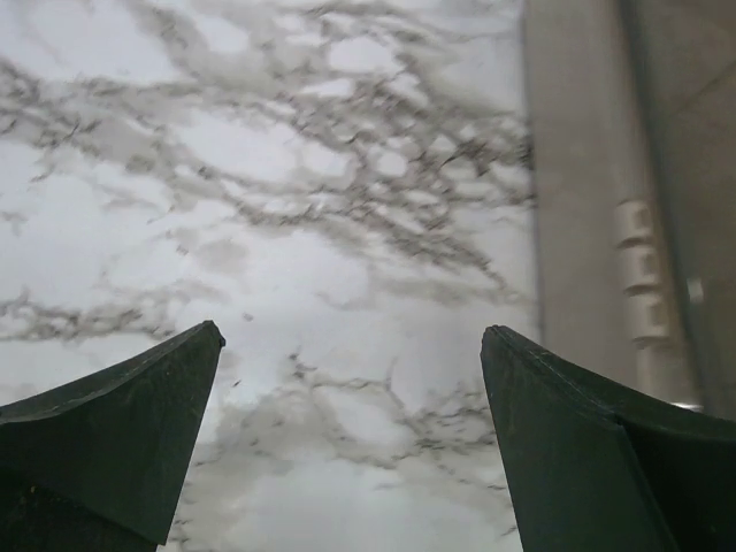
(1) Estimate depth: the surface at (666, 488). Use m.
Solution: It's roughly 0.060 metres from the lens.
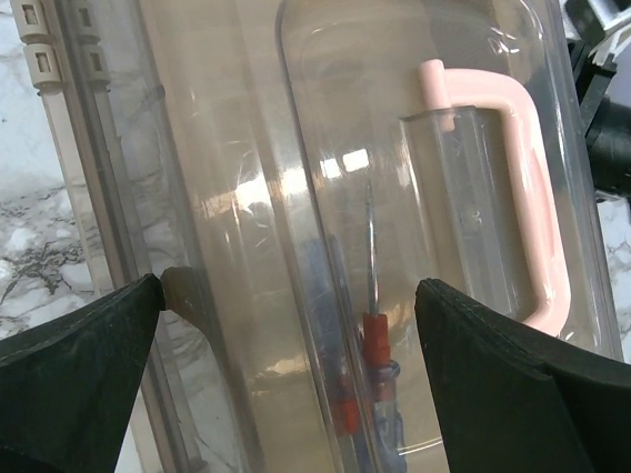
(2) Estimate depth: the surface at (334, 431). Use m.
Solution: It's roughly 0.148 metres from the lens.
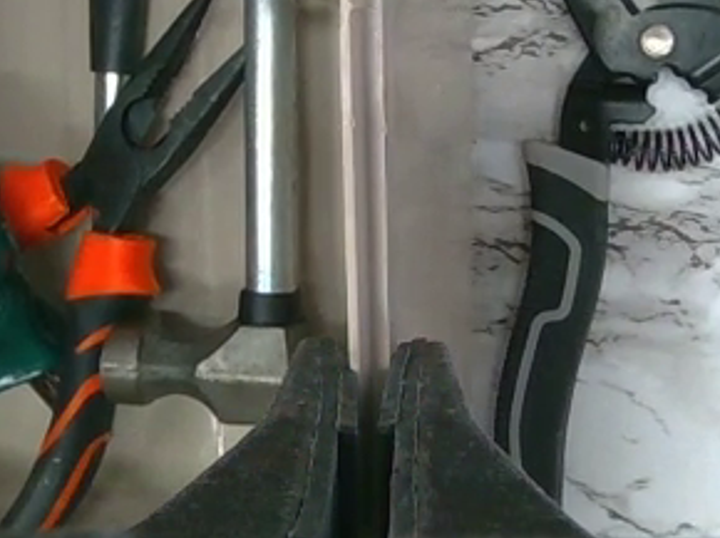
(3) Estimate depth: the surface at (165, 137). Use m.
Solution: It's roughly 0.230 metres from the lens.
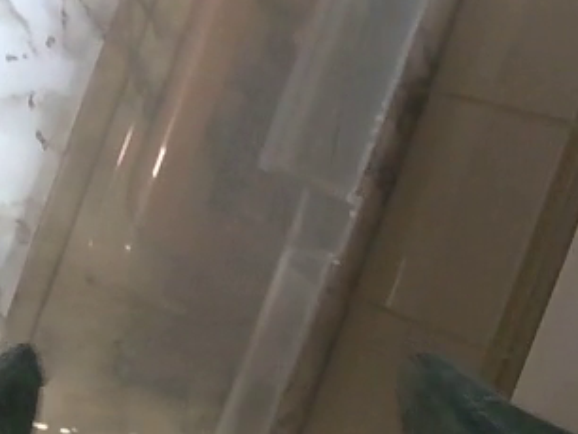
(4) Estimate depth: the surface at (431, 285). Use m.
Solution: It's roughly 0.382 metres from the lens.
